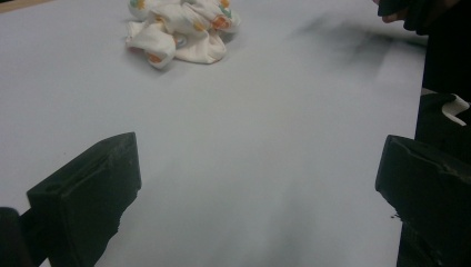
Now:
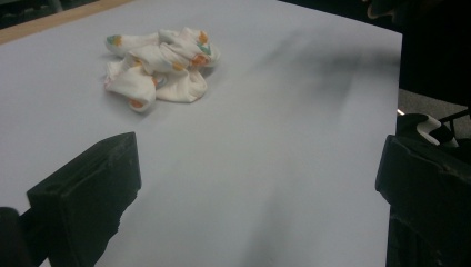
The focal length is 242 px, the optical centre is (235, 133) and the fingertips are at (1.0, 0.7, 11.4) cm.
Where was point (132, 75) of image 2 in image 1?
[153, 30]
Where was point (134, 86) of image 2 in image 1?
[155, 40]
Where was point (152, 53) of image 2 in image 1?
[174, 11]
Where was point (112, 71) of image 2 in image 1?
[134, 31]
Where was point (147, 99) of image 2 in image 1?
[167, 53]
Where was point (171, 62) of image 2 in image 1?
[192, 21]
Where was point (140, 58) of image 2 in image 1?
[162, 15]
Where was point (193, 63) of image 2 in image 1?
[214, 26]
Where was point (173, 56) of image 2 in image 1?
[195, 15]
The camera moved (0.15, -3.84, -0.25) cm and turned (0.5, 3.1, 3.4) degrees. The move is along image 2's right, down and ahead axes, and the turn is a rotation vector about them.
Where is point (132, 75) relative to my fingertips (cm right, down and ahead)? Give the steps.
Same point in image 1: (153, 30)
Lens distortion: small
With the camera's turn undone = (153, 30) rotated by (-0.5, -3.1, -3.4) degrees = (132, 36)
Parallax in y = 36 - 75 = -39 px
Pixels from centre = 36 - 133 = -97 px
Depth = (focal length * move down - pixels from centre * move ahead) / parallax = (242 * (-3.84) - (-97) * (-0.25)) / (-39) = (-929.28 - 24.25) / (-39) = -953.53 / (-39) = 24.4 cm
Right of the camera ≈ -10.5 cm
Down from the camera ≈ -6.0 cm
From the fingertips = (right, down, depth) - fingertips = (-10.5, -6.0, 24.4) - (1.0, 0.7, 11.4) = (-11.5, -6.7, 13.0) cm
If I closed now, would that point be between the fingertips? no
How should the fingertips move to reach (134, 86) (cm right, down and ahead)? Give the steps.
Same point in image 1: (155, 40)
Lens distortion: small
With the camera's turn undone = (155, 40) rotated by (-0.5, -3.1, -3.4) degrees = (135, 46)
Parallax in y = 46 - 86 = -40 px
Pixels from centre = 46 - 133 = -87 px
Depth = (focal length * move down - pixels from centre * move ahead) / parallax = (242 * (-3.84) - (-87) * (-0.25)) / (-40) = (-929.28 - 21.75) / (-40) = -951.03 / (-40) = 23.8 cm
Right of the camera = (x - centre x) * depth / focal length = (134 - 235) * 23.8 / 242 = -9.9 cm
Down from the camera = (y - centre y) * depth / focal length = (86 - 133) * 23.8 / 242 = -4.6 cm
From the fingertips = (right, down, depth) - fingertips = (-9.9, -4.6, 23.8) - (1.0, 0.7, 11.4) = (-10.9, -5.3, 12.4) cm
If I closed now, would that point be between the fingertips? no
